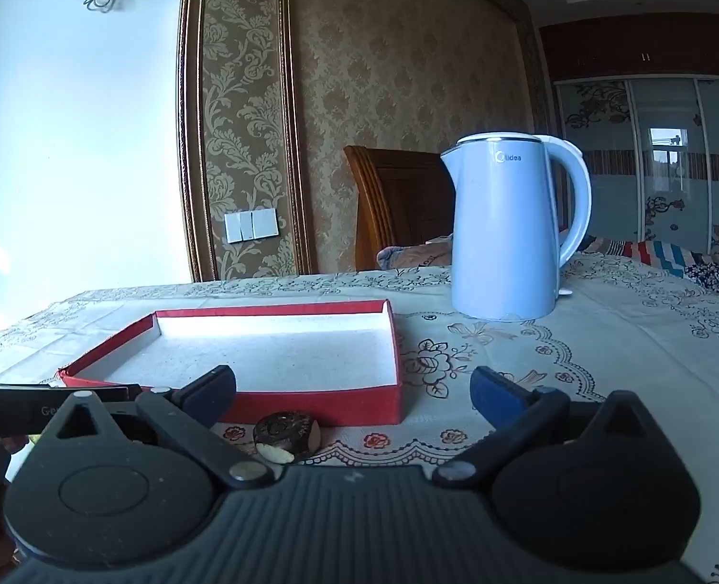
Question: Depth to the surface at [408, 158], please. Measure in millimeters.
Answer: 1482

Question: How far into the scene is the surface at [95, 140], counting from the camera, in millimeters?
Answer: 771

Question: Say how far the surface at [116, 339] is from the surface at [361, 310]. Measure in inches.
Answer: 11.9

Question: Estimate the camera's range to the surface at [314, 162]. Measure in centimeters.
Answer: 125.2

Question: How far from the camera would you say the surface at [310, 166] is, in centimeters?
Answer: 124.3

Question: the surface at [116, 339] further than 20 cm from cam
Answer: Yep.

